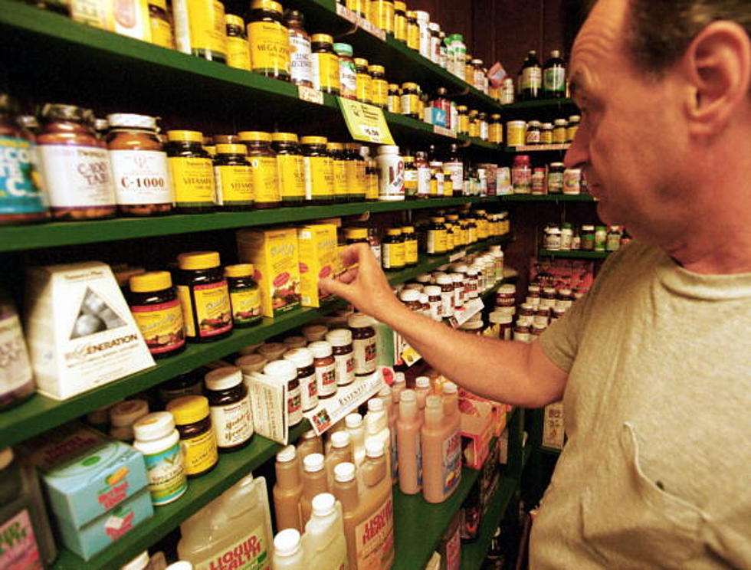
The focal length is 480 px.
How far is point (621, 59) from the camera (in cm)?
48.0
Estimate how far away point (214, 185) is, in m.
0.659
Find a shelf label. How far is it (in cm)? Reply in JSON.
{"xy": [347, 399], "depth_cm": 87.6}
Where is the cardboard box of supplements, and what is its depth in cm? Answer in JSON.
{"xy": [91, 486], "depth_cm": 53.7}
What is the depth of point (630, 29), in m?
0.472
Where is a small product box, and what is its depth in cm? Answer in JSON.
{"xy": [80, 329], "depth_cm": 53.6}
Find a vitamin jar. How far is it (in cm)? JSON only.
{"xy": [73, 165], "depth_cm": 50.1}
